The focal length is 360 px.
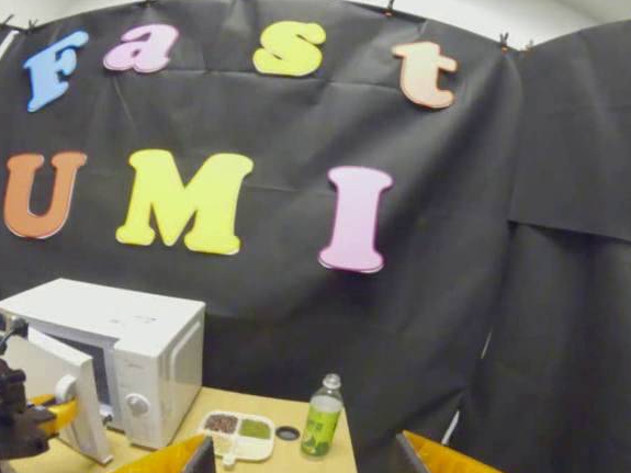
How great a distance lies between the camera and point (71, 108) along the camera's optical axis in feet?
2.72

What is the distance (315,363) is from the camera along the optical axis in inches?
37.21

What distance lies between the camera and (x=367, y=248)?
940 millimetres

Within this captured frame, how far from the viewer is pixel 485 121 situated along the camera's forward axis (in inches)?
36.93

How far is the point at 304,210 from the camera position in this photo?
37.07 inches

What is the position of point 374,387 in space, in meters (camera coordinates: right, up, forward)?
(0.188, -0.512, 0.956)

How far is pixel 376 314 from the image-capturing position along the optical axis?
952mm

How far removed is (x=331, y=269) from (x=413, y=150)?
44.0 centimetres

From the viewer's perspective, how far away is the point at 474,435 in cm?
82.6

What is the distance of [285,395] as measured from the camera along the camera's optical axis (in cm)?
94.2

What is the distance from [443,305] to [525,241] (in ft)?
1.06

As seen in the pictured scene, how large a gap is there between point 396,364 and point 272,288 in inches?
17.85

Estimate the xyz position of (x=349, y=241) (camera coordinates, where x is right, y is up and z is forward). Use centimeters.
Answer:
(9.1, -1.5, 93.8)

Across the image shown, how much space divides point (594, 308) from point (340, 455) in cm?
66.3

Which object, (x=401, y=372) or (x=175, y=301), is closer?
(x=175, y=301)

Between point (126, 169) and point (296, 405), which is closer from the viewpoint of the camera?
point (296, 405)

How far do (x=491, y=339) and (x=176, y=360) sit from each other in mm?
874

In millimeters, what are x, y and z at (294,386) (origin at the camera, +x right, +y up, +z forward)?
(-59, -501, 943)

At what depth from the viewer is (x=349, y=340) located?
3.113 feet

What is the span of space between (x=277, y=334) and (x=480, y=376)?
25.50 inches
